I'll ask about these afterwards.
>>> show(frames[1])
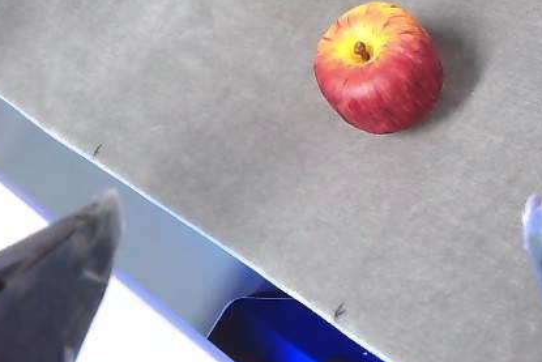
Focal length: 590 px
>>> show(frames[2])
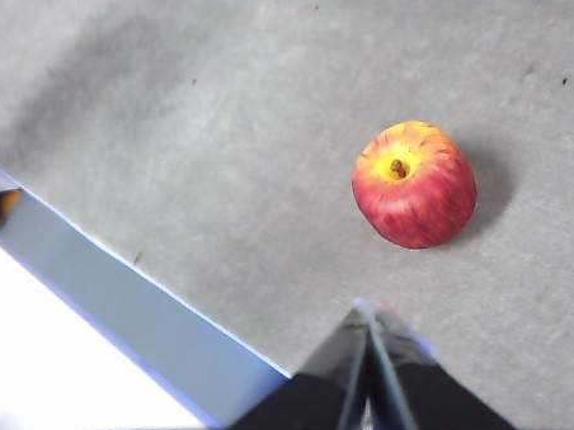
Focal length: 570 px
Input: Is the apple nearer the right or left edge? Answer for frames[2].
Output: right
